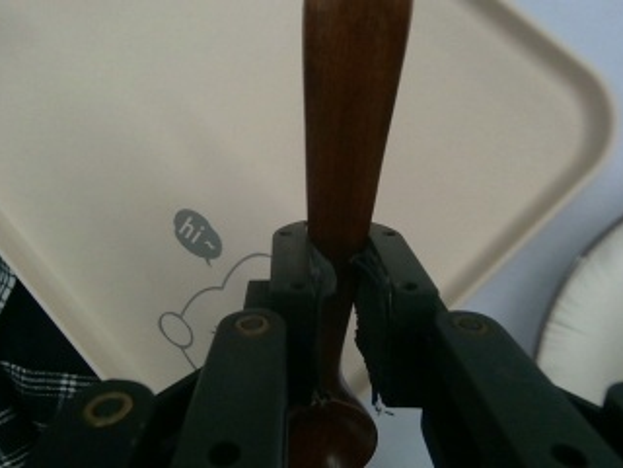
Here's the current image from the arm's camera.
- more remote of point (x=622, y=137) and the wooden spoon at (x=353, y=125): point (x=622, y=137)
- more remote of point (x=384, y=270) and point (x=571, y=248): point (x=571, y=248)
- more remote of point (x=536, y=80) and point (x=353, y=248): point (x=536, y=80)
